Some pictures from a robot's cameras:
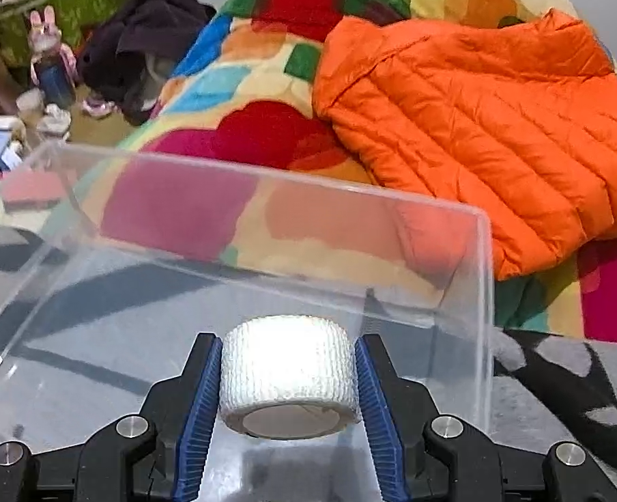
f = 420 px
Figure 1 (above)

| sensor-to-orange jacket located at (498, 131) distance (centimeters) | 38 |
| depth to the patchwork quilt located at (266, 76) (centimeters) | 57 |
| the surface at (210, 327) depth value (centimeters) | 22 |
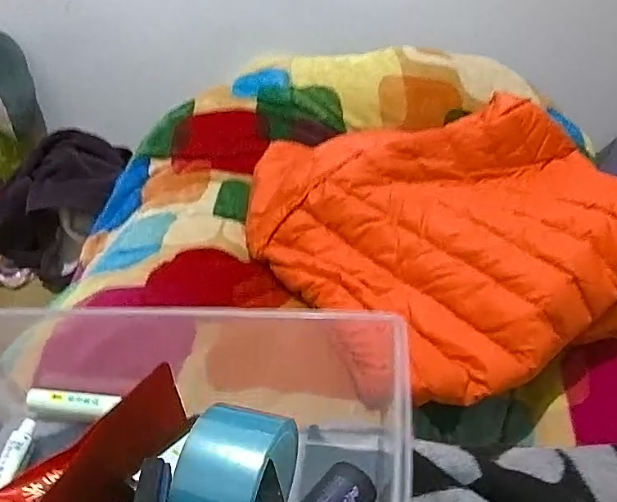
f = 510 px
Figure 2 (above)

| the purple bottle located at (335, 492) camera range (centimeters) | 19 |
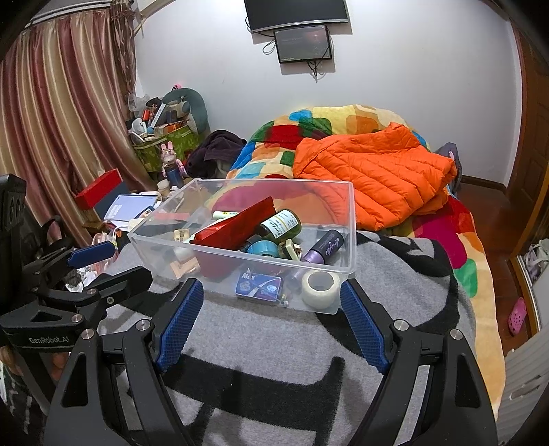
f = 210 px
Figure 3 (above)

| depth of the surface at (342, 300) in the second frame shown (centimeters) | 44 |
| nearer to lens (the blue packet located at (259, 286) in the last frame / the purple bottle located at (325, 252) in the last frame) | blue packet |
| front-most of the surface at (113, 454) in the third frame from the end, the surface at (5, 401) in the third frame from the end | surface at (113, 454) in the third frame from the end |
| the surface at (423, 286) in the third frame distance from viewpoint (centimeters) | 19 |
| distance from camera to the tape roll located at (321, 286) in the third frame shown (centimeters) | 17 |
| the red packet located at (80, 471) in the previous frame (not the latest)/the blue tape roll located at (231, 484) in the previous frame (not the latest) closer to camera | blue tape roll |
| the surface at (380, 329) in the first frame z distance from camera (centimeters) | 22 |
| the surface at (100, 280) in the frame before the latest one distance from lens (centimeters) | 55 |
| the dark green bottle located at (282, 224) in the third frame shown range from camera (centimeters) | 26 |
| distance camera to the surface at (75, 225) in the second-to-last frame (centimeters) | 91 |
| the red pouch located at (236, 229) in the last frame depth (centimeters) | 25 |
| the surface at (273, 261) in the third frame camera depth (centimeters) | 17 |
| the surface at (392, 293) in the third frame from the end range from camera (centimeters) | 23 |
